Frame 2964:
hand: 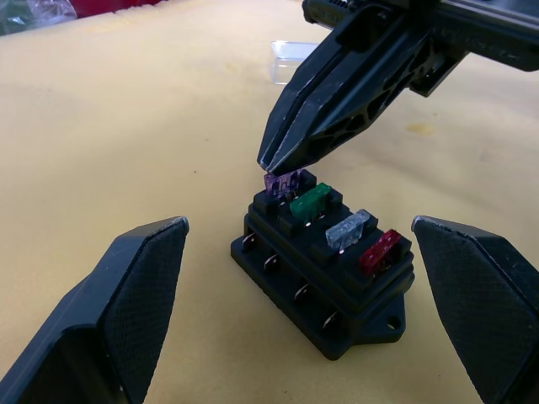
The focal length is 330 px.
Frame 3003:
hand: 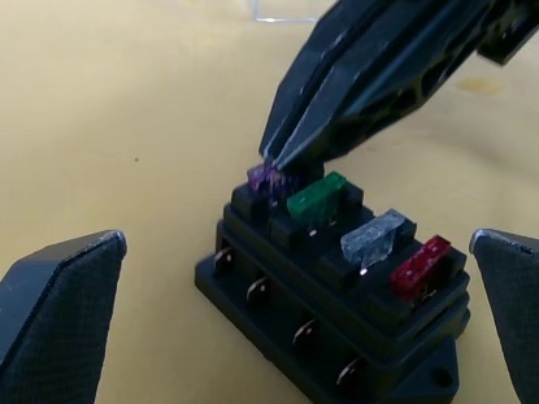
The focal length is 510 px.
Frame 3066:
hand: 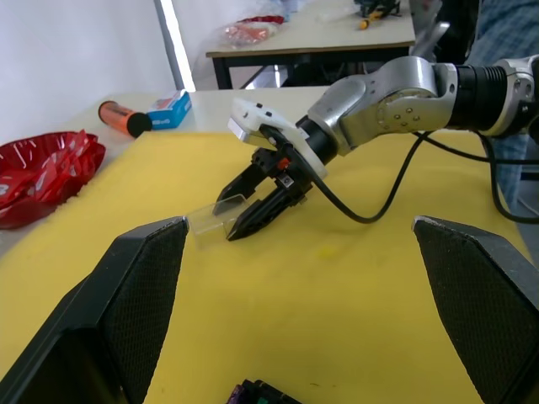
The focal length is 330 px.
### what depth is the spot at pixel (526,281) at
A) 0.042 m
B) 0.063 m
B) 0.063 m

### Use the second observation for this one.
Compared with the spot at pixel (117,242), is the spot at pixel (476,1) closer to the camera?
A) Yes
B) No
B) No

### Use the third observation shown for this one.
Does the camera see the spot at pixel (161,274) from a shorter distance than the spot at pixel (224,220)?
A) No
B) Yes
B) Yes

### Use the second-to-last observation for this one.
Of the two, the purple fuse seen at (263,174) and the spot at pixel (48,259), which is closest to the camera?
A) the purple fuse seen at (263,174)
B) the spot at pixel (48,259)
B) the spot at pixel (48,259)

